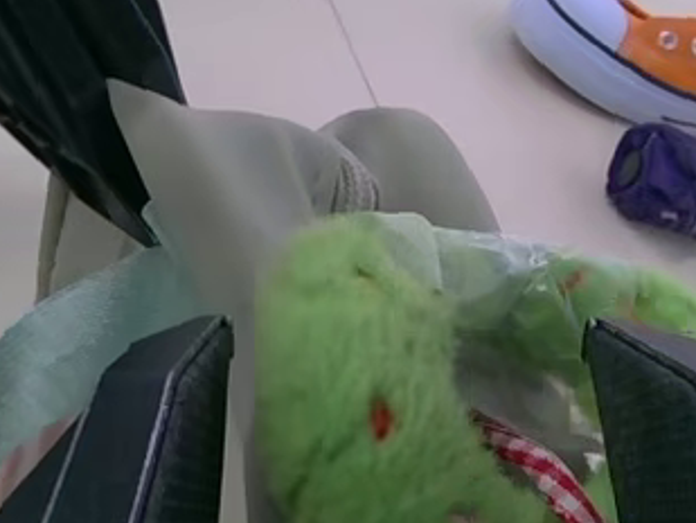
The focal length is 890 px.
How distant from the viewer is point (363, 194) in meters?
0.150

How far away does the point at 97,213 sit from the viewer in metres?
0.150

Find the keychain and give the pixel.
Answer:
[397,479]

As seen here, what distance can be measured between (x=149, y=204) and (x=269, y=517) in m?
0.057

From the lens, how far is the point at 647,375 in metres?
0.084

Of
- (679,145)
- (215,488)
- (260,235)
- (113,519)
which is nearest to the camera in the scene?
(113,519)

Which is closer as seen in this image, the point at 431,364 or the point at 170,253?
the point at 431,364

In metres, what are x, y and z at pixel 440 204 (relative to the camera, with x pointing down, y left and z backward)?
(-0.010, -0.017, -0.166)

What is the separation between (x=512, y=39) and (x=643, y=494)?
21.22 inches

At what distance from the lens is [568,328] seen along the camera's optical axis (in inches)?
4.48

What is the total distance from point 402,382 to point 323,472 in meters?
0.013

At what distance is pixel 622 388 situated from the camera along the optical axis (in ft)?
0.295

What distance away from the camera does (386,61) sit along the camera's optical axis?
0.508m

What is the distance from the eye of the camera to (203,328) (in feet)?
0.310

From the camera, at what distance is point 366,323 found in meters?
0.098

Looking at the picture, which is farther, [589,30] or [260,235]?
[589,30]

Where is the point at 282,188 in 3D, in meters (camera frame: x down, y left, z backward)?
(-0.011, 0.010, -0.134)

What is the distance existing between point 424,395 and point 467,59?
18.74 inches
